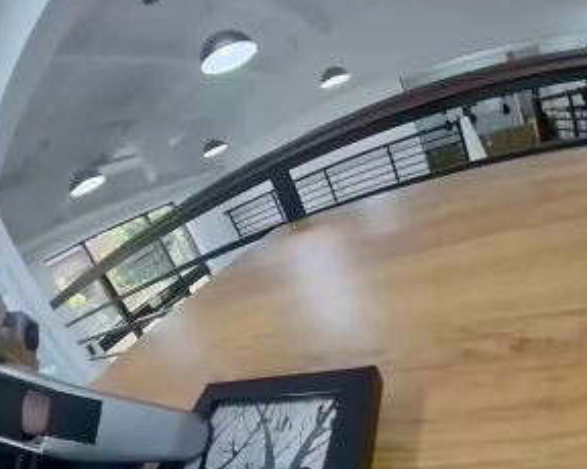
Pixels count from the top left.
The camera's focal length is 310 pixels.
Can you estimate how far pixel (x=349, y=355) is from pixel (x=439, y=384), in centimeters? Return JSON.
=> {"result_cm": 6.8}
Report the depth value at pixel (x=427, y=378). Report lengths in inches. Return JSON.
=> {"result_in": 5.5}
